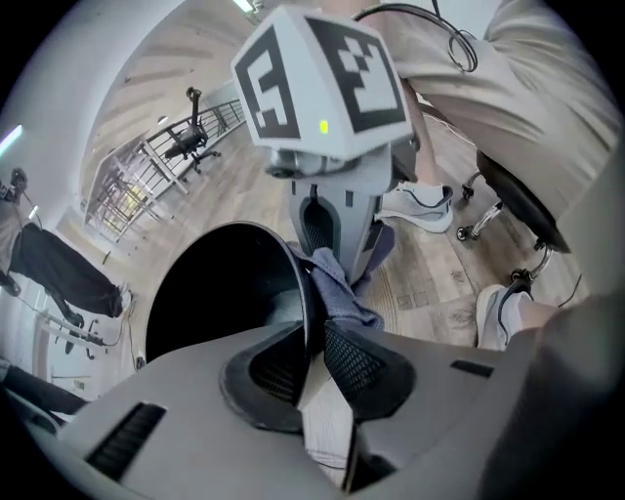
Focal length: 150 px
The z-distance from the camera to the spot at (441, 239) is 12.6 in.
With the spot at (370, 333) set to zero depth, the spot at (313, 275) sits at 2.0 in.
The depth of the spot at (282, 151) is 3.3 in.
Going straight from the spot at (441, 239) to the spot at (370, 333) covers 15.8 in.
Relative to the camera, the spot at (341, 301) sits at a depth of 4.8 in.
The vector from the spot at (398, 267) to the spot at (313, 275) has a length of 11.1 in.
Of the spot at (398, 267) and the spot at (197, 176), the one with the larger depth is the spot at (197, 176).
